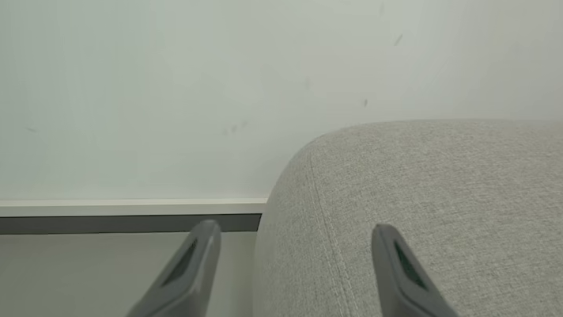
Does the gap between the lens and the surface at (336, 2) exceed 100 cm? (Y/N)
N
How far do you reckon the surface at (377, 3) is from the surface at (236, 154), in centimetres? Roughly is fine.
29
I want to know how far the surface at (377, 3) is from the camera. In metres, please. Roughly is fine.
0.51
